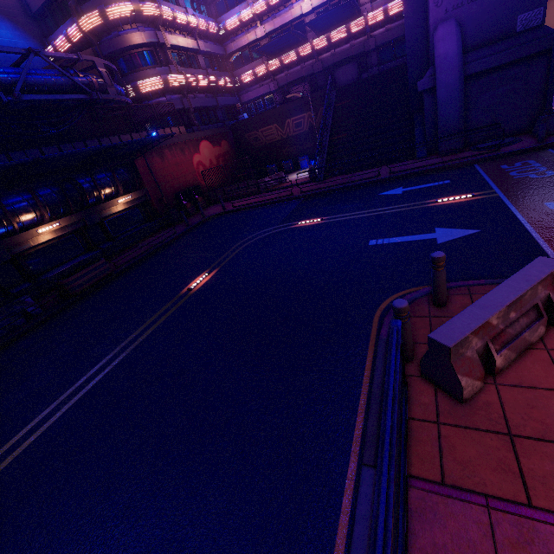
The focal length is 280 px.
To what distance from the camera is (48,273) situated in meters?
15.1

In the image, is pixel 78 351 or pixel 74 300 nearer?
pixel 78 351

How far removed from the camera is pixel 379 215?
10.9 metres

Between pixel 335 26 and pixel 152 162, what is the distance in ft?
69.1

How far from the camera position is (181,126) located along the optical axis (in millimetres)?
23734

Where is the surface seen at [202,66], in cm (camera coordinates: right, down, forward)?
(-730, -2079, 2733)

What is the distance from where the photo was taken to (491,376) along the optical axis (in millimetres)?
3766

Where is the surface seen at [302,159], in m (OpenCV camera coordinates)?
(2.49, -11.44, 27.02)

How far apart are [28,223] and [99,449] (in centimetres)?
1508

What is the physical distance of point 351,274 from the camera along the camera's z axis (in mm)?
7539

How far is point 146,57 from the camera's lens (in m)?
22.5

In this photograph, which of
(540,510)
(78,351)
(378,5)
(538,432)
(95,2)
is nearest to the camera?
(540,510)

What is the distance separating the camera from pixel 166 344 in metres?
7.21

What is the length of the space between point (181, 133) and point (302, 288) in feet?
73.2

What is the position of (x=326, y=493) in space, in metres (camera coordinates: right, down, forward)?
(0.59, 2.58, 3.30)

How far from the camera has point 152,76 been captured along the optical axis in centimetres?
2238

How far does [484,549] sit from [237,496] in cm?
262

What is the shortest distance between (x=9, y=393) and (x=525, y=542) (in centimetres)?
1048

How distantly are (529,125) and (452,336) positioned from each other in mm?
17978

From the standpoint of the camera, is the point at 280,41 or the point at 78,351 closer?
the point at 78,351

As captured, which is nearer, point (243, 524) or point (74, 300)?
point (243, 524)

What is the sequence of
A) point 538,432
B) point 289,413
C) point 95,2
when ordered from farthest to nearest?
point 95,2 > point 289,413 > point 538,432

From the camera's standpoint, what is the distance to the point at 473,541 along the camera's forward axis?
249cm
